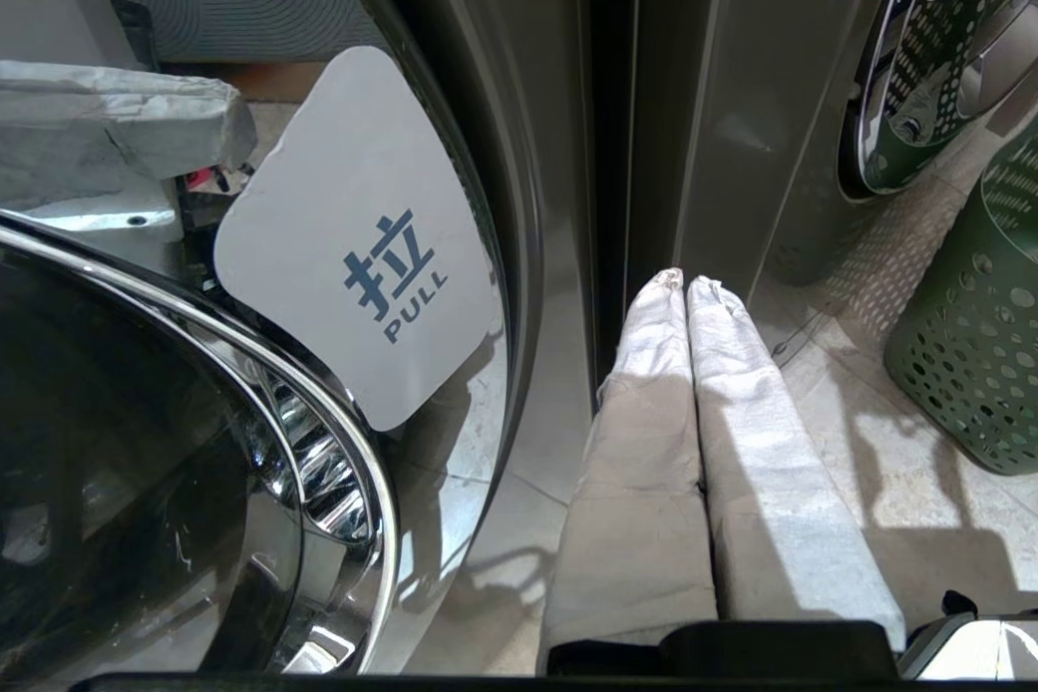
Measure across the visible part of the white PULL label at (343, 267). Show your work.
True span ≈ 5.2 cm
Edge pixels: (286, 329), (448, 157)
Span in the image = √((448 − 286)² + (329 − 157)²) = 236 px
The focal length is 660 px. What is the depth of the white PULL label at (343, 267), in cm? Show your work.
Distance = focal length × true span / span in the image = 660 × 5.2 / 236 = 14.5 cm
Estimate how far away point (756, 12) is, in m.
0.223
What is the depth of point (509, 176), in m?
0.179
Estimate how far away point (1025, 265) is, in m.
0.490
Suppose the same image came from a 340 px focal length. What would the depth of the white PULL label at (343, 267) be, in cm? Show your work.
Distance = focal length × true span / span in the image = 340 × 5.2 / 236 = 7.5 cm
